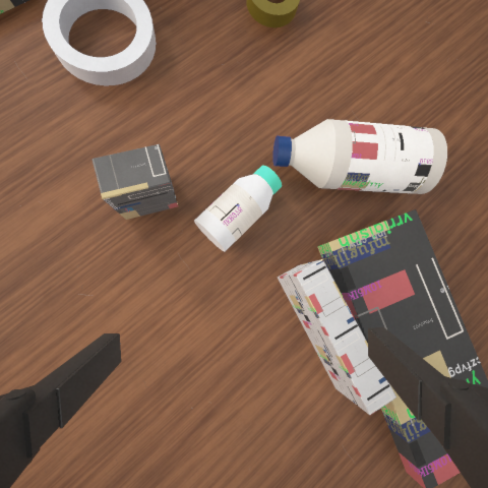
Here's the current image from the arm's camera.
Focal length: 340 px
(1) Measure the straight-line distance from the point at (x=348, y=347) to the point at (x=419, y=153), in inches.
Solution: 8 inches.
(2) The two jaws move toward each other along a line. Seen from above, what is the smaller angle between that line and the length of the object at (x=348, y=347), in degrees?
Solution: 63°.
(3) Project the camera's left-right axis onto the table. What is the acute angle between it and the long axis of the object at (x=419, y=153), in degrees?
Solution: 1°.
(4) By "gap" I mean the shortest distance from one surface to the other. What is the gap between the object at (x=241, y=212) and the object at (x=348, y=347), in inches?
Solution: 2 inches.
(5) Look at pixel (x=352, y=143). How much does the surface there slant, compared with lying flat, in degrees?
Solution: 4°.
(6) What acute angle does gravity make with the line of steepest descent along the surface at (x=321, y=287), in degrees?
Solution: 90°.
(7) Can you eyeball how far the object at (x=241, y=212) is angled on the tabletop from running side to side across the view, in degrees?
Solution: 45°.
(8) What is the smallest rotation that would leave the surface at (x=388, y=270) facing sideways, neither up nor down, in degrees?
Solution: 90°.
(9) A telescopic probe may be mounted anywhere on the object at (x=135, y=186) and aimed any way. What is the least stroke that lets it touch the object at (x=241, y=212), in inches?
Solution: 1 inch.
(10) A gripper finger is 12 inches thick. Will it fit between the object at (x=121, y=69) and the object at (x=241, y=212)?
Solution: Nope.
